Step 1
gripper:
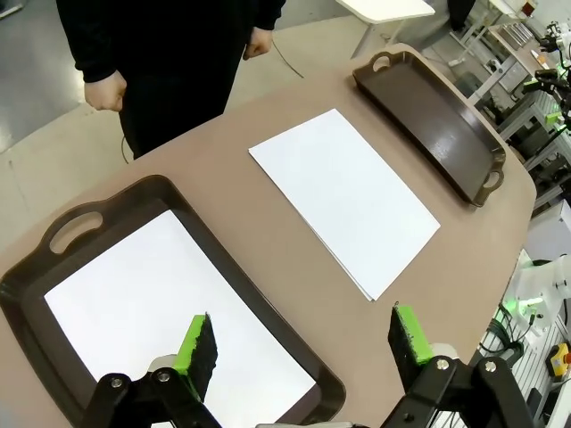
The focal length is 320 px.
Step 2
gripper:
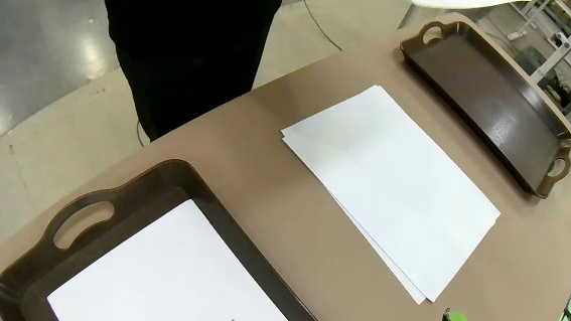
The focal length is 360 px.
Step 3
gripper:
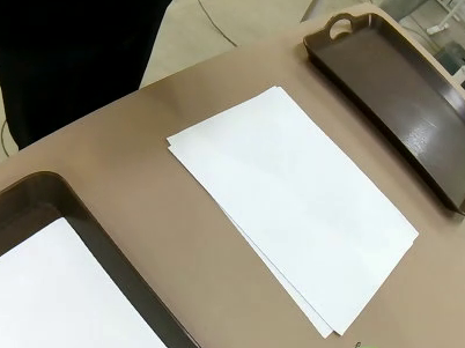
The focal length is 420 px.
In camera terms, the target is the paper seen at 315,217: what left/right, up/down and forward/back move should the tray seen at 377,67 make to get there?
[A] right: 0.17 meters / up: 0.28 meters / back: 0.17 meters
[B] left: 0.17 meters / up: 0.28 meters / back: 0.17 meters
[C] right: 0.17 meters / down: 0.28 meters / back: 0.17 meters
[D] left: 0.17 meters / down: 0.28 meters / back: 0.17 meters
[D]
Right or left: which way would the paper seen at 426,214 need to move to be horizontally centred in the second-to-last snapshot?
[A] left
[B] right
[A]
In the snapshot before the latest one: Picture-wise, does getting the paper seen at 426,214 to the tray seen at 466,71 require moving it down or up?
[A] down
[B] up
[B]
